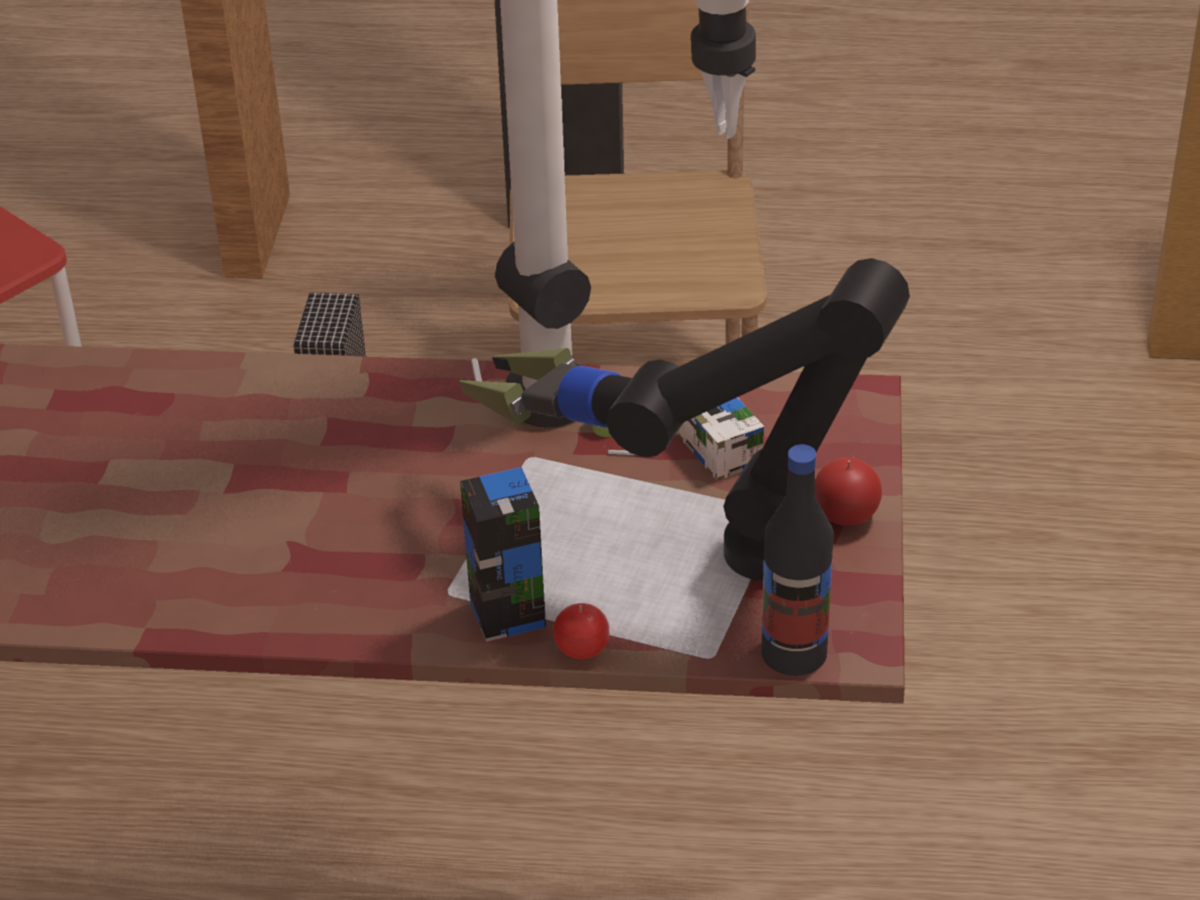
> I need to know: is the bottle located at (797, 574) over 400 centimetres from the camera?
nope
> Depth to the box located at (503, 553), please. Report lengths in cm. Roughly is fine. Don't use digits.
two hundred sixty-seven centimetres
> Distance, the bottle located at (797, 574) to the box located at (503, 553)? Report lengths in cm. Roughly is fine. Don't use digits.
thirty-four centimetres
